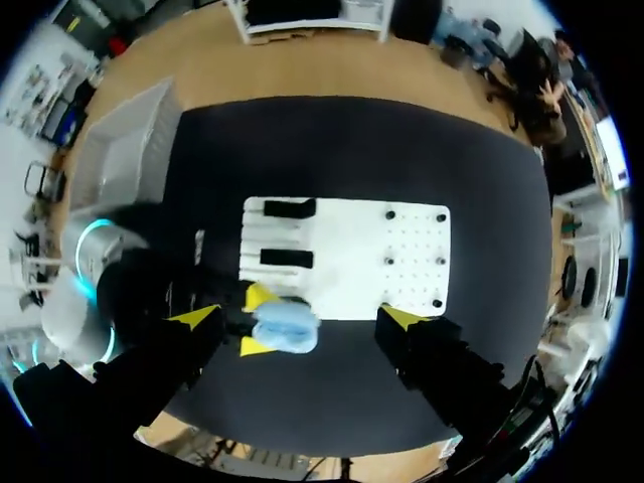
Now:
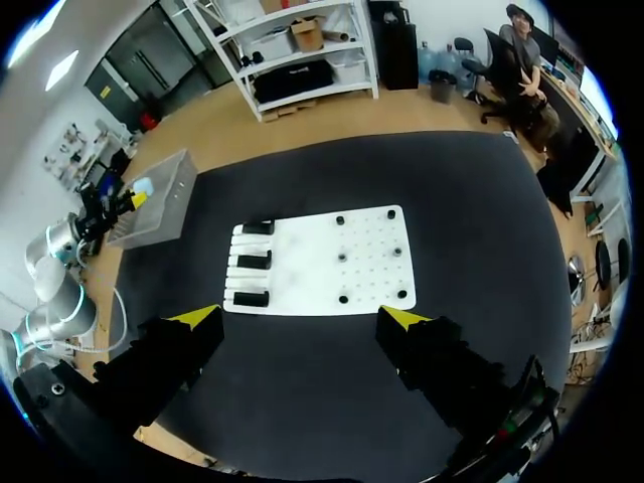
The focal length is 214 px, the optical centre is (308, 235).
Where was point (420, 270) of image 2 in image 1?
[455, 280]
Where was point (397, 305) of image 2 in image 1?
[428, 312]
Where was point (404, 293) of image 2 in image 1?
[439, 302]
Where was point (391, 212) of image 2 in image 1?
[442, 216]
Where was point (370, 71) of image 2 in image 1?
[384, 15]
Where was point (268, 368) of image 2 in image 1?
[298, 368]
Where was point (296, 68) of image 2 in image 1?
out of view
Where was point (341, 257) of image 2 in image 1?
[388, 259]
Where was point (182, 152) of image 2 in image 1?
[162, 87]
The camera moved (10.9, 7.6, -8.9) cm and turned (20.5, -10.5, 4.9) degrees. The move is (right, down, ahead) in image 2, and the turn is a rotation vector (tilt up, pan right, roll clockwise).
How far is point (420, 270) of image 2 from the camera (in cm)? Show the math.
Match in image 1: (455, 280)
Lens distortion: too large to triangulate
Depth ≈ 27.1 cm
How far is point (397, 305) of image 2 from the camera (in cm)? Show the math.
Match in image 1: (428, 312)
Lens distortion: too large to triangulate
Depth ≈ 25.7 cm
